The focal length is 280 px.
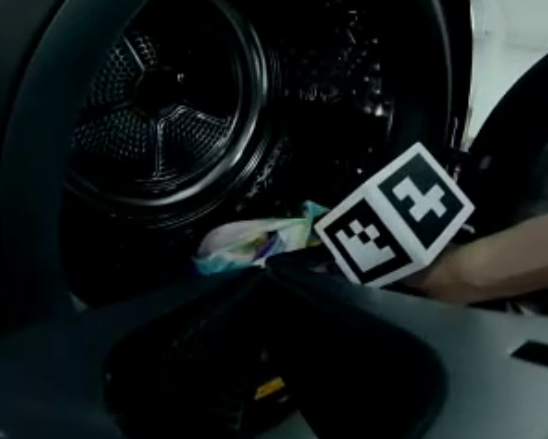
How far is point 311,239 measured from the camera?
1.184 feet

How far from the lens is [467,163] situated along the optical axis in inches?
12.04

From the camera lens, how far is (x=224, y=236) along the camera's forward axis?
0.369 metres

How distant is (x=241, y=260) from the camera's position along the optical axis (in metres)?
0.358

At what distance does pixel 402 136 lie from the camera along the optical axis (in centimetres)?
34.0

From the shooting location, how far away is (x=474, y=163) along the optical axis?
29.7cm

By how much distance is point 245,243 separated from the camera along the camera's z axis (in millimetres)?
361

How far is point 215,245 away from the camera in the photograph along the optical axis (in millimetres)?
369
